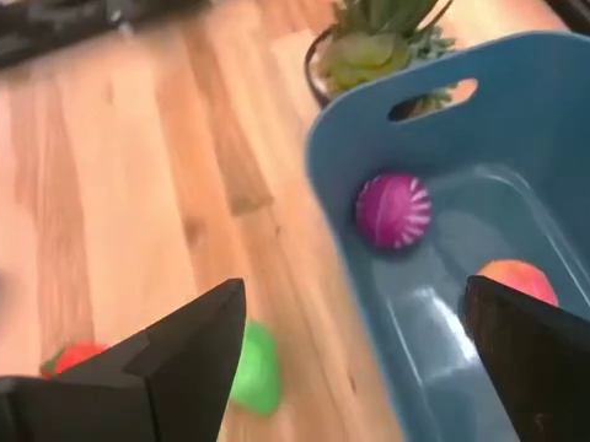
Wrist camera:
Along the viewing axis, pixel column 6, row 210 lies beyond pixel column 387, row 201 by 11.8 cm.
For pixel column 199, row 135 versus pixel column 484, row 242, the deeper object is pixel column 199, row 135.
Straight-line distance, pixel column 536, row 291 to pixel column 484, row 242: 6.7 cm.
